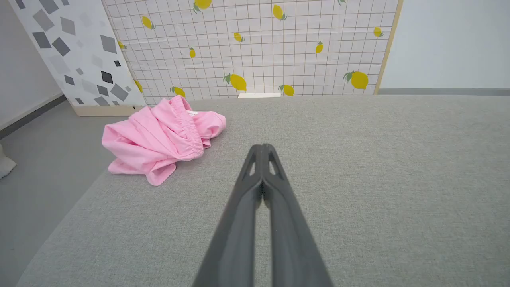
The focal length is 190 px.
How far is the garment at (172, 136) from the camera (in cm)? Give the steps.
Real size: about 21.0 cm
Opposite edges: (109, 166), (219, 114)
Size in pixels = sqrt((219 - 109)^2 + (166 - 114)^2) = 122 px
Distance from the camera = focal length * real size / size in pixels = 190 * 21.0 / 122 = 32.7 cm
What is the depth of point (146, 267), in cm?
20.9
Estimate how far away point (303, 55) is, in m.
0.89
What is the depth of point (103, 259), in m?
0.22
